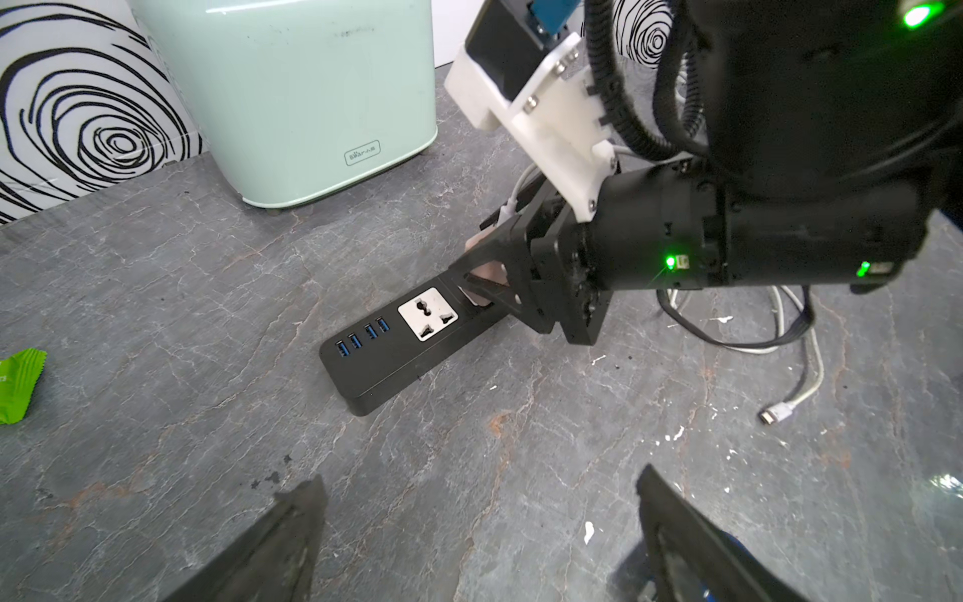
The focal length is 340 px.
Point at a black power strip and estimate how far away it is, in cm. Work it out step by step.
Location: (376, 356)
Edge pixels: (387, 304), (432, 367)
Apparent span = sqrt((432 - 387)**2 + (367 - 304)**2) = 77 px
Actual span ~ 5.6 cm
Distance from the camera = focal length * actual span / apparent span = 340 * 5.6 / 77 = 24.7 cm
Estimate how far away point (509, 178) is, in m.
0.399
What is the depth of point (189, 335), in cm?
26.3
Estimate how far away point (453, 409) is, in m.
0.247
